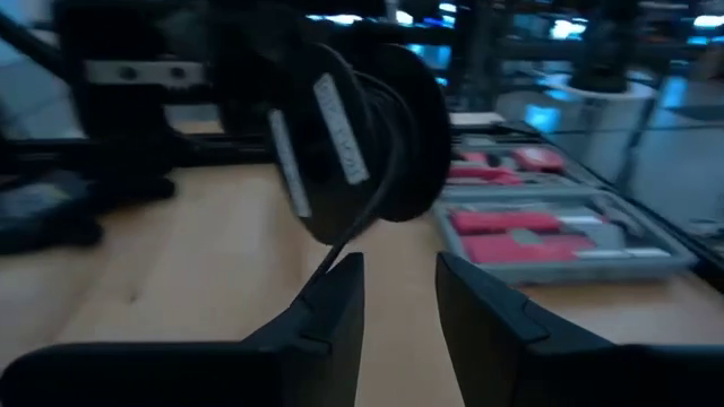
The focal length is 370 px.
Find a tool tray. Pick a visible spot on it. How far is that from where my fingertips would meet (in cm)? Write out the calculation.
Where the fingertips would meet: at (400, 267), depth ≈ 10.9 cm
Tool tray: at (561, 235), depth ≈ 34.6 cm
Forward = object depth − fingertip depth = 34.6 − 10.9 = 23.7 cm
Right of the fingertips ≈ 17.5 cm
Down from the fingertips ≈ 1.1 cm
Total distance = √(forward² + right² + down²) = √(23.7² + 17.5² + 1.1²) = 29.5 cm
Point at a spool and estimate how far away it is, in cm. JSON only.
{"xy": [358, 119], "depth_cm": 11.0}
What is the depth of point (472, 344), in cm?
7.8
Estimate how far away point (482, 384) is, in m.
0.074
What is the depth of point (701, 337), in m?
0.267
